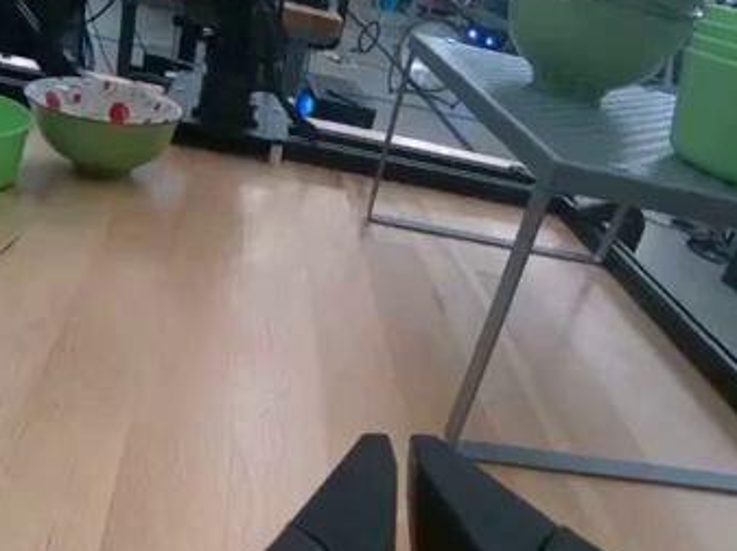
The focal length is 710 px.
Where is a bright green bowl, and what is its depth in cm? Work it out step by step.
Position in the image: (595, 44)
Edge pixels: (510, 29), (662, 63)
Apparent size = √((662 - 510)² + (63 - 29)²) = 156 px
Real size ≈ 9.7 cm
Depth = focal length × real size / apparent size = 710 × 9.7 / 156 = 44.1 cm
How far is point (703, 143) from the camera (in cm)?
34.1
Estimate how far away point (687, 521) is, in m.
0.387
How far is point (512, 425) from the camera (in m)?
0.428
